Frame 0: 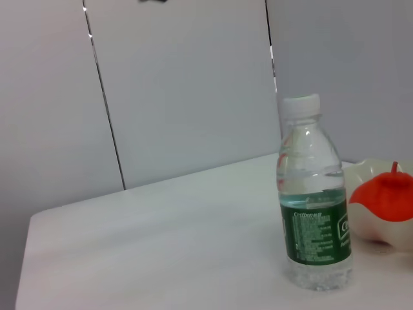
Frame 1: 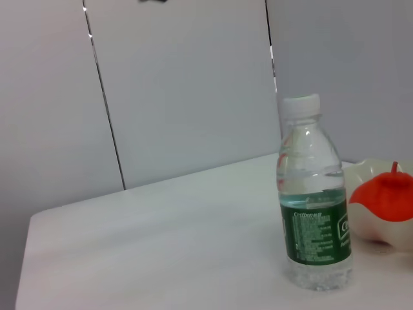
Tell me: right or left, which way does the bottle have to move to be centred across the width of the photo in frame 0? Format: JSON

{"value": "left"}

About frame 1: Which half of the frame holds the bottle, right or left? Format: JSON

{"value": "right"}

